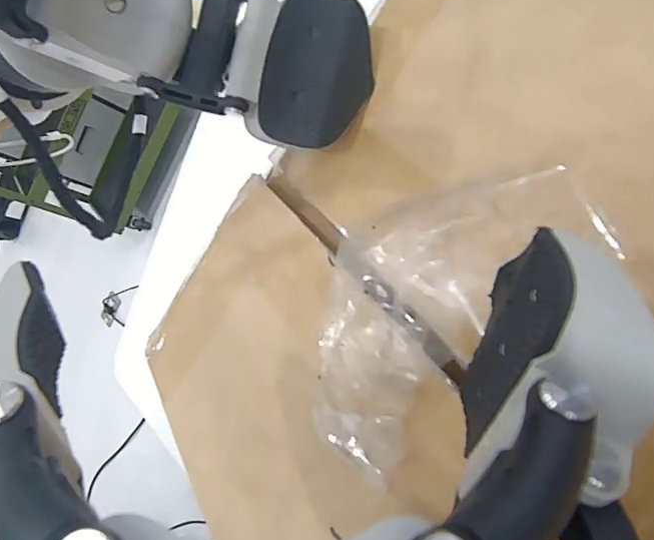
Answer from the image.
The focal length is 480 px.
Q1. Quick one: the point at (24, 415) nearer the lens than the point at (247, 490)?
Options: Yes | No
A1. Yes

Q2. Quick one: the point at (448, 191) nearer the lens than the point at (143, 177)?
Options: No | Yes
A2. Yes

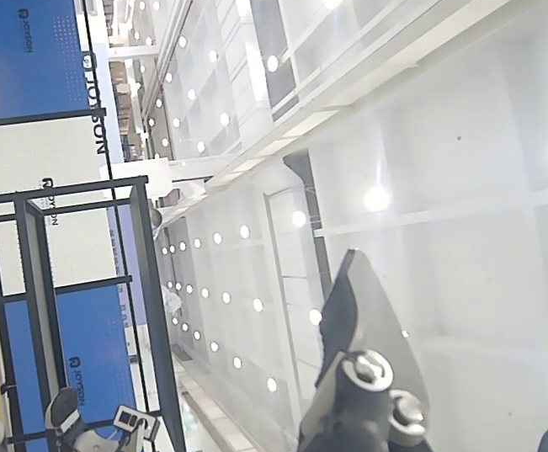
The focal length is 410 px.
Q3. Quick one: the point at (297, 271) nearer the lens than the point at (401, 256)?
Options: No | Yes
A3. No

Q4. Quick one: the point at (101, 418) nearer the lens than the point at (492, 445)?
Options: No | Yes
A4. Yes

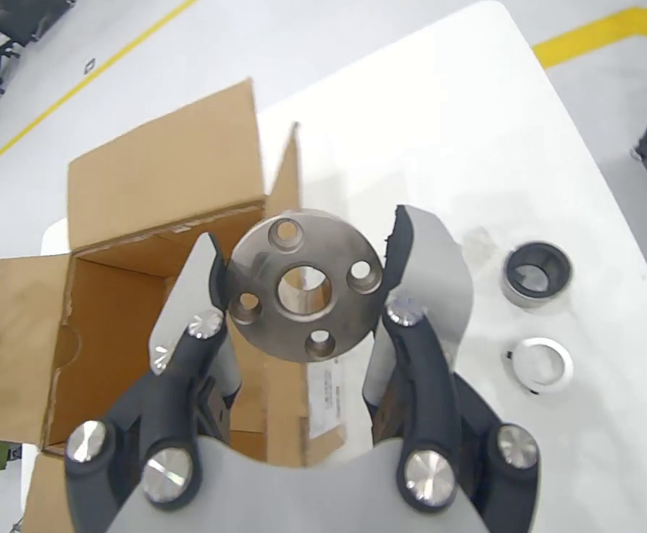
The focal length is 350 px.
Q5. Quick one: the point at (25, 92) nearer the lens than the point at (555, 102)?
Options: No | Yes
A5. No

Q6. Quick one: the point at (32, 4) nearer the lens than the point at (623, 290)?
Options: No | Yes
A6. No

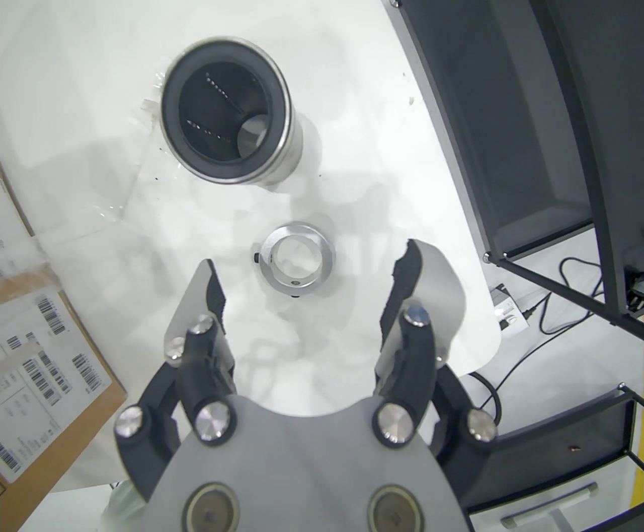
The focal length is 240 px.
Q7. Quick one: the point at (125, 433) nearer the lens than the point at (408, 134)?
Options: No | Yes
A7. Yes

Q8. Quick one: the point at (550, 357) nearer the lens than the point at (264, 275)?
Options: Yes | No
A8. No

